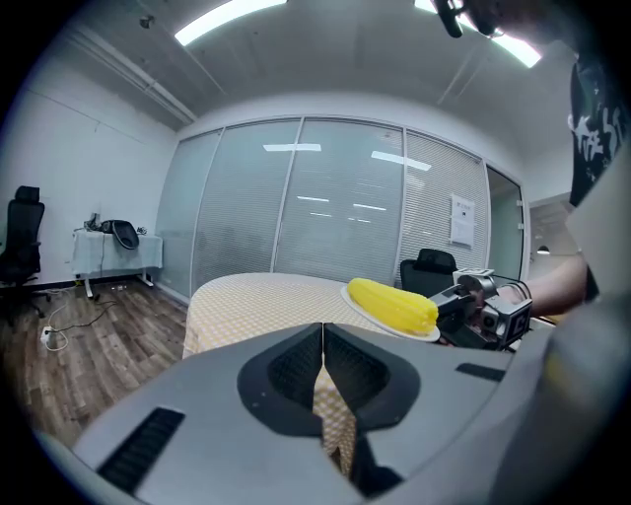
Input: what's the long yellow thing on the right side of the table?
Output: it looks like an ear of corn, probably a toy one.
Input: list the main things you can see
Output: corn, plate, tables, office chairs, glass partition, ceiling lights, gripper
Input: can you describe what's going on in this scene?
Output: a gripper is facing a round table with a checkered cloth in an office-like room. someone's arm and another mechanical device are over on the right. behind the table there's a wall of glass panels, and the floor on the left is dark wood.
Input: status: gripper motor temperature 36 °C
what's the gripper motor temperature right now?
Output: the gripper motor is at 36 °C.
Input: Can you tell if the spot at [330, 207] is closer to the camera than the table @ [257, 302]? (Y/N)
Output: N
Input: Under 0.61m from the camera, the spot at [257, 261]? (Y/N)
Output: N
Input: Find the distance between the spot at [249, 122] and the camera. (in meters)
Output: It's roughly 1.34m from the lens.
